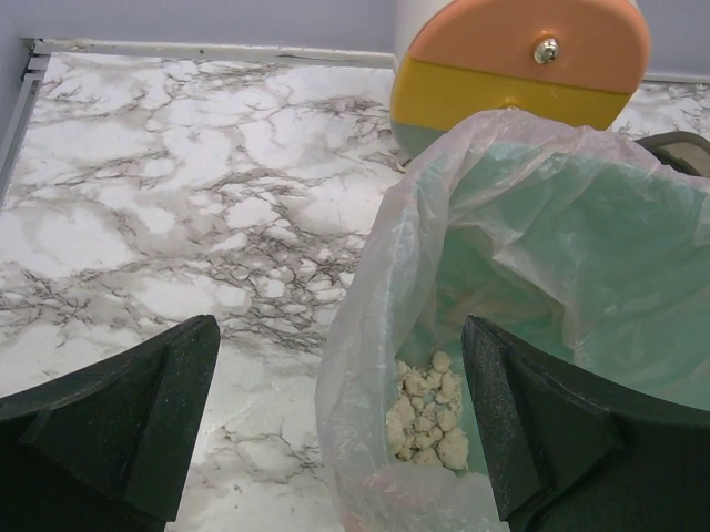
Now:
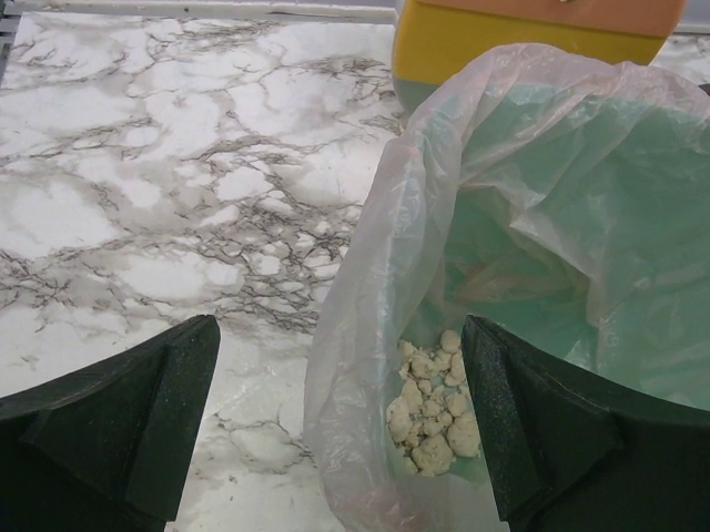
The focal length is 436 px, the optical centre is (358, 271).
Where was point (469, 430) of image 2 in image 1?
[458, 444]
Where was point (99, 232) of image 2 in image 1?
[117, 255]
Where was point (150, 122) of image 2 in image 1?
[166, 154]
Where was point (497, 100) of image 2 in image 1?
[479, 156]
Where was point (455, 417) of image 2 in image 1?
[445, 432]
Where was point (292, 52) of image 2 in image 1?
[298, 92]
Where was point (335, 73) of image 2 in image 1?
[338, 112]
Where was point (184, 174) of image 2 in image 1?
[197, 203]
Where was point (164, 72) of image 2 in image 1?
[180, 109]
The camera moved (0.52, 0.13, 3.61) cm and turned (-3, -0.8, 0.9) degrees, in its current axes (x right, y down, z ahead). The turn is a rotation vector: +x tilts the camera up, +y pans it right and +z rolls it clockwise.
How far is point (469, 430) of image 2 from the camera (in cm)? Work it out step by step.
In image 1: (458, 444)
Lens distortion: small
With the camera's turn undone = (458, 444) rotated by (3, 0.8, -0.9) degrees = (465, 417)
Disparity in y = 417 - 430 = -13 px
Pixels from centre = 417 - 271 = 146 px
Depth = (focal length × move down - pixels from centre × move ahead) / disparity = (436 × 0.13 - 146 × 3.61) / (-13) = (56.68 - 527.06) / (-13) = -470.38 / (-13) = 36.2 cm
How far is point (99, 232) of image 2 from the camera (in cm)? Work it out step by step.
In image 1: (117, 255)
Lens distortion: small
With the camera's turn undone = (117, 255) rotated by (3, 0.8, -0.9) degrees = (124, 236)
Disparity in x = 124 - 99 = 25 px
Pixels from centre = 124 - 358 = -234 px
Depth = (focal length × move right - pixels from centre × move ahead) / disparity = (436 × 0.52 - (-234) × 3.61) / 25 = (226.72 - (-844.74)) / 25 = 1071.46 / 25 = 42.9 cm
